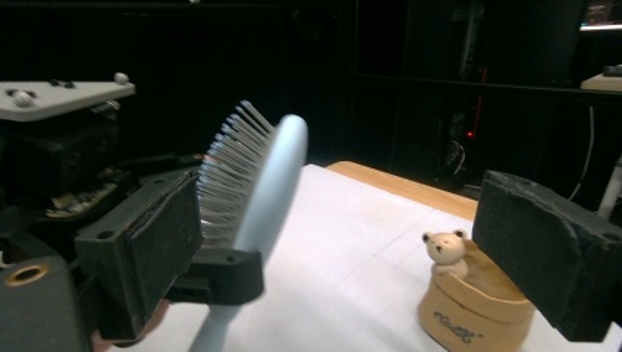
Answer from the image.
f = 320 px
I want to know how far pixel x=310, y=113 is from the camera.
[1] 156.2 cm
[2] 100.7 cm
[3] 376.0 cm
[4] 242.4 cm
1
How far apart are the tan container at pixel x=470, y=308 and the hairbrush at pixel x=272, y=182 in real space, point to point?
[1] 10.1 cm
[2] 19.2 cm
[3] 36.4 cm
2
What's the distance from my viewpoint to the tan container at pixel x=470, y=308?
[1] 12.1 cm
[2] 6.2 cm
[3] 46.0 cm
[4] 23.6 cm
4
